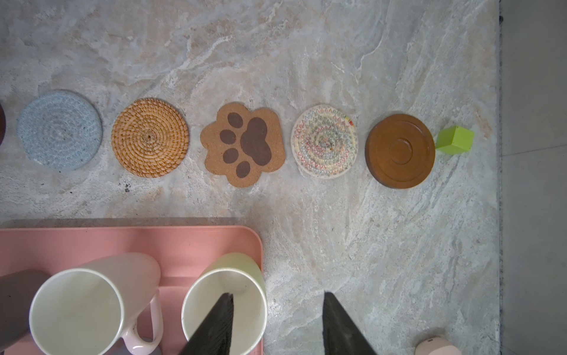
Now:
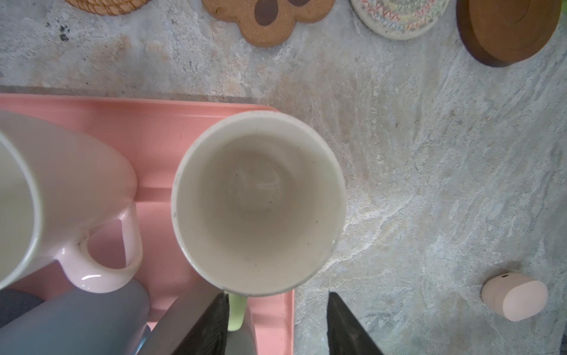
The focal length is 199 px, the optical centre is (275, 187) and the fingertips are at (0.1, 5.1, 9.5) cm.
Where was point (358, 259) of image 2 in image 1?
[312, 325]
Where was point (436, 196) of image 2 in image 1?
[367, 277]
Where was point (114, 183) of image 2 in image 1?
[148, 280]
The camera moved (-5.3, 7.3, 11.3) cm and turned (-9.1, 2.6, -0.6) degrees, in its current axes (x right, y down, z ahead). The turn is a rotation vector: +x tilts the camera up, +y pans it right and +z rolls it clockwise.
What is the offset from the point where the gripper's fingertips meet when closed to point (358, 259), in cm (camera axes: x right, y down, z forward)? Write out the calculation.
Same point in image 1: (312, 325)
Lens distortion: small
Without the rotation = (312, 325) rotated by (9.1, -2.6, 0.6) degrees = (299, 282)
Shift in x = 299 - 358 = -59 px
Pixels from centre = 299 - 275 = 24 px
Depth = (focal length * move right - pixels from centre * move ahead) / shift = (199 * (-5.3) - 24 * 11.3) / (-59) = (-1054.7 - 271.2) / (-59) = -1325.9 / (-59) = 22.5 cm
Right of the camera ≈ 9.4 cm
Down from the camera ≈ 7.5 cm
From the fingertips = (right, down, depth) - fingertips = (9.4, 7.5, 22.5) - (0.1, 5.1, 9.5) = (9.3, 2.4, 13.0) cm
Between the fingers? no
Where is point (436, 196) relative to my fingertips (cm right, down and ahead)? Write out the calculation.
Same point in image 1: (367, 277)
Lens distortion: small
Without the rotation = (367, 277) rotated by (9.1, -2.6, 0.6) degrees = (351, 241)
Shift in x = 351 - 436 = -85 px
Pixels from centre = 351 - 275 = 76 px
Depth = (focal length * move right - pixels from centre * move ahead) / shift = (199 * (-5.3) - 76 * 11.3) / (-85) = (-1054.7 - 858.8) / (-85) = -1913.5 / (-85) = 22.5 cm
Right of the camera ≈ 18.3 cm
Down from the camera ≈ 0.9 cm
From the fingertips = (right, down, depth) - fingertips = (18.3, 0.9, 22.5) - (0.1, 5.1, 9.5) = (18.2, -4.2, 13.0) cm
Between the fingers? no
